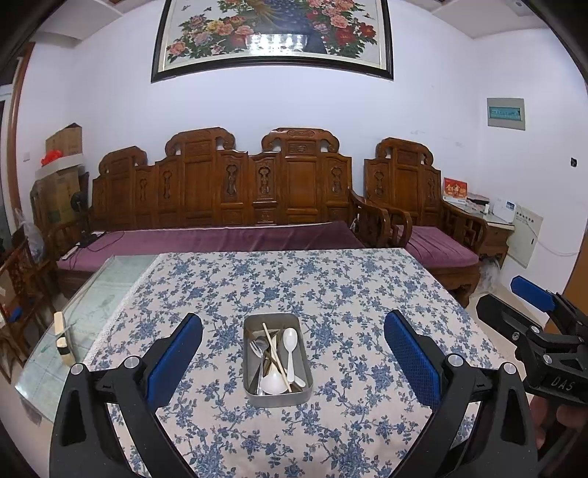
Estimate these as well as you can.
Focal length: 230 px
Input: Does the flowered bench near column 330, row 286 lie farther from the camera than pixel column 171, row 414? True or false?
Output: True.
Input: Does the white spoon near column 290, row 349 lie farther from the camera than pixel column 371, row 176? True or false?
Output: False.
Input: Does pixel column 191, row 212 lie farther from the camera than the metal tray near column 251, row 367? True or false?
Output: True.
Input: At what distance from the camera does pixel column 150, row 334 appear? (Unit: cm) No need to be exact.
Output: 47
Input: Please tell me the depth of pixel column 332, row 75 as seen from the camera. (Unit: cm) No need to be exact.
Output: 122
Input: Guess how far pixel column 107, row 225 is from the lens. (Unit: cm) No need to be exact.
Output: 139
